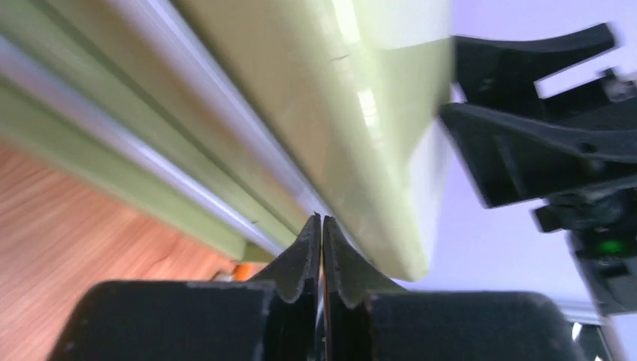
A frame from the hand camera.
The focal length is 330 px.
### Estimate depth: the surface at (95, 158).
0.177m.

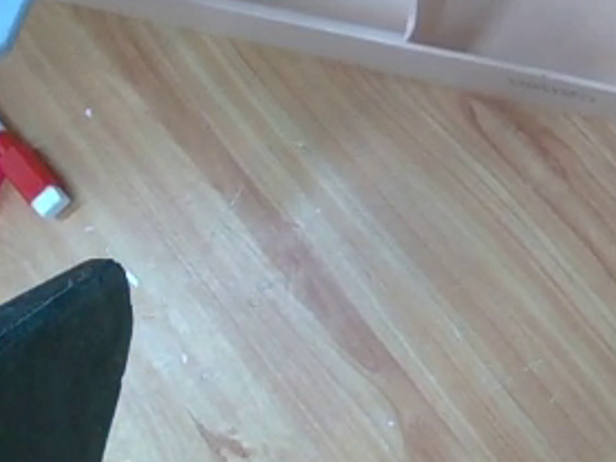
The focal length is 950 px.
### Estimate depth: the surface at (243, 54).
0.382m.

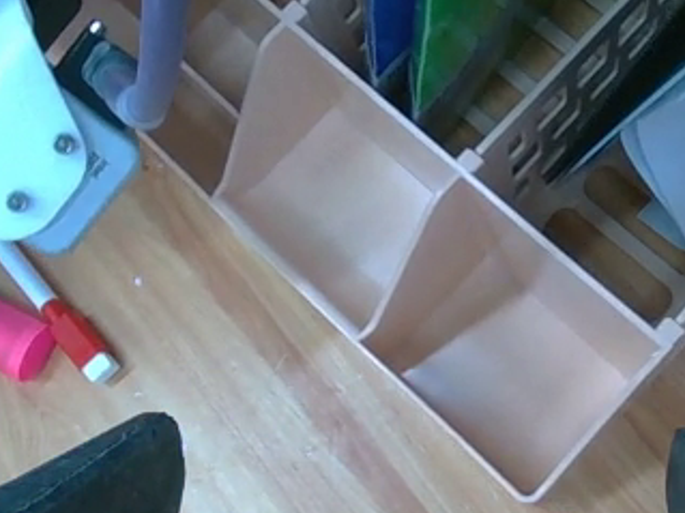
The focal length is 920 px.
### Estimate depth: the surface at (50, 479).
0.116m.

